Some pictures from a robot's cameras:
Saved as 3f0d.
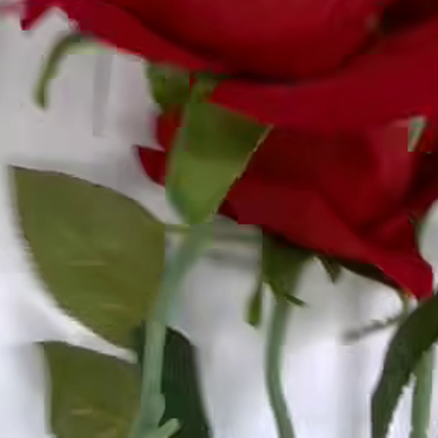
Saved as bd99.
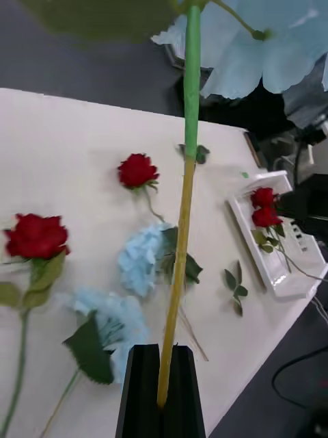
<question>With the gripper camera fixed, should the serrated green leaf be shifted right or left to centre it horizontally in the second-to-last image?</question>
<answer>right</answer>
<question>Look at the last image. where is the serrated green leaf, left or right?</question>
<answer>left</answer>
